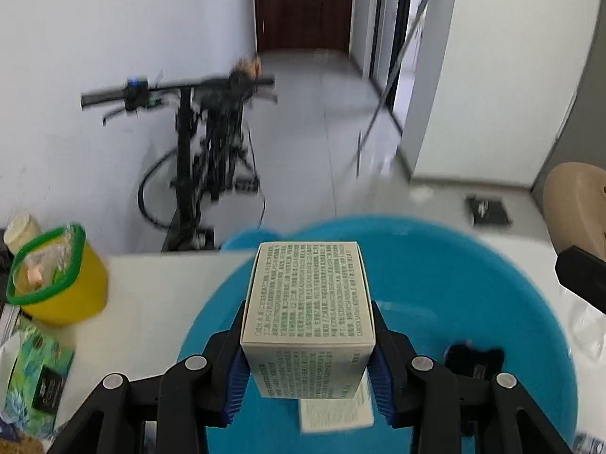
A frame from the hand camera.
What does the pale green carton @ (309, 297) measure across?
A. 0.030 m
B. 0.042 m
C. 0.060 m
B
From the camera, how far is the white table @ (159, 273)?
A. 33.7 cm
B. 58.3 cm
A
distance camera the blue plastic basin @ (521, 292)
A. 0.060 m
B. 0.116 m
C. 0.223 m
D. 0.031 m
C
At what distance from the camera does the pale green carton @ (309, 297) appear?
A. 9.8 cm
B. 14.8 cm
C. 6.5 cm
A
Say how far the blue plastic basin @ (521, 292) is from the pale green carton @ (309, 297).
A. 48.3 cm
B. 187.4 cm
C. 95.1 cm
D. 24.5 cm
D
